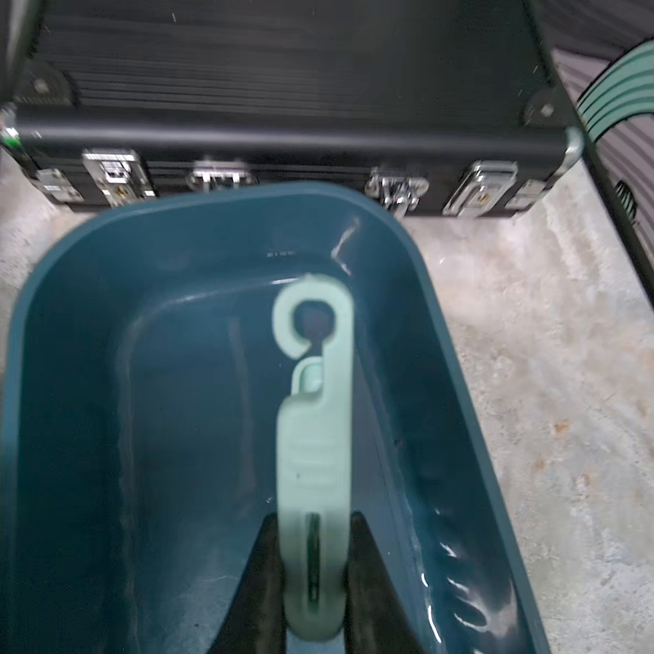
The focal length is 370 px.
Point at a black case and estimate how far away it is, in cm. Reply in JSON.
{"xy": [265, 89], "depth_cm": 19.1}
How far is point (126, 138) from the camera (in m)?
0.175
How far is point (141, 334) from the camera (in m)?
0.194
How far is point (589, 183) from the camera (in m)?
0.275
